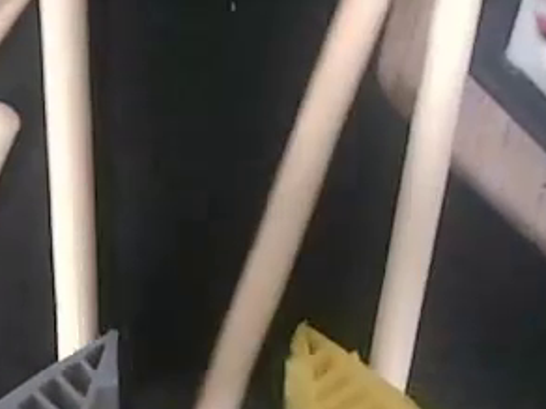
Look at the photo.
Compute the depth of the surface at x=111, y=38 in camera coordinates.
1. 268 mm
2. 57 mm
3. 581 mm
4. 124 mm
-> 4.
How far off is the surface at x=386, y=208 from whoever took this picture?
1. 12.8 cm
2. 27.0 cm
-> 1.
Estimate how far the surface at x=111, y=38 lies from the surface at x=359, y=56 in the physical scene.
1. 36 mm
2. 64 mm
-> 1.
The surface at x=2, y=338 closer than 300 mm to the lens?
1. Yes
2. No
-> 1.
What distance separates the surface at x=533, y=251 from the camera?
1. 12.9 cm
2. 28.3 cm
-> 1.
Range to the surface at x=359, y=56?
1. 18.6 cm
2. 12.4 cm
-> 2.
